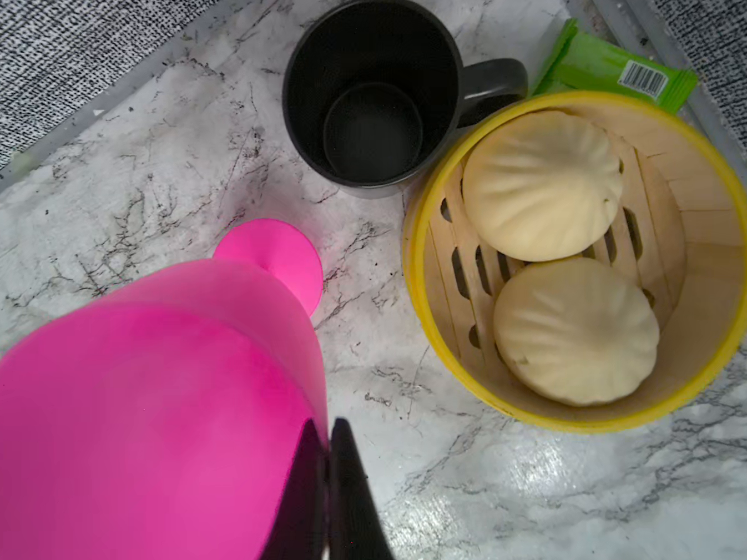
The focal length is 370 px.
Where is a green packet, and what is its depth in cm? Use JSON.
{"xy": [616, 71], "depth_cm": 22.8}
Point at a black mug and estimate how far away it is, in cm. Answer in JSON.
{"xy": [373, 94], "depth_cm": 25.9}
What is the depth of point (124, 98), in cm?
28.6
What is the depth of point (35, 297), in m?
0.301
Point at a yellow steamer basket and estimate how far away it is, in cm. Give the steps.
Location: (731, 255)
Opposite edges: (428, 338), (741, 187)
Size in the image = sqrt((741 - 428)^2 + (338 - 187)^2) = 348 px
True size ≈ 16.1 cm
Depth = focal length * true size / size in the image = 370 * 16.1 / 348 = 17.1 cm
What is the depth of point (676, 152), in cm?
18.9
